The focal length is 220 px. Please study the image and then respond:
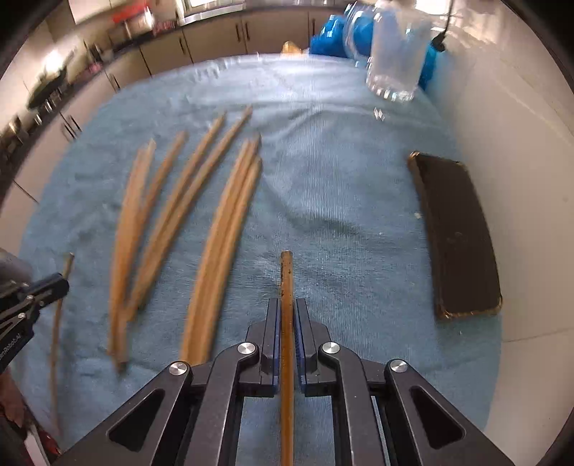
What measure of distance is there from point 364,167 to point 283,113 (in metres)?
0.116

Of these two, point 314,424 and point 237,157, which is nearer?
point 314,424

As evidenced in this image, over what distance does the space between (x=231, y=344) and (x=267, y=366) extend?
0.070 metres

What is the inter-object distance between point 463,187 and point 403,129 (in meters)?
0.099

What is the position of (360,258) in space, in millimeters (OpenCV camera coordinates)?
(55, 8, 152)

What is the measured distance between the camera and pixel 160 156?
20.6cm

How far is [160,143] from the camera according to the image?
8.51 inches

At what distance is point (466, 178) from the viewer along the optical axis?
0.163 m

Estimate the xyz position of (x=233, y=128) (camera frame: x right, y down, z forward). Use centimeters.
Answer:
(-5.3, -12.9, 20.8)

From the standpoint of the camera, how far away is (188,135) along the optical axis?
8.50 inches

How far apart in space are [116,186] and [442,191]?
347 mm

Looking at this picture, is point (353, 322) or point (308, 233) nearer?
point (353, 322)

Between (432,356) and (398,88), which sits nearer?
(432,356)

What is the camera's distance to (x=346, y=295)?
14.3 centimetres

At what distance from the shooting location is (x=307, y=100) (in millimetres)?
230

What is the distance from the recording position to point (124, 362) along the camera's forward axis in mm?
126

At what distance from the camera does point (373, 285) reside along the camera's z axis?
0.144m
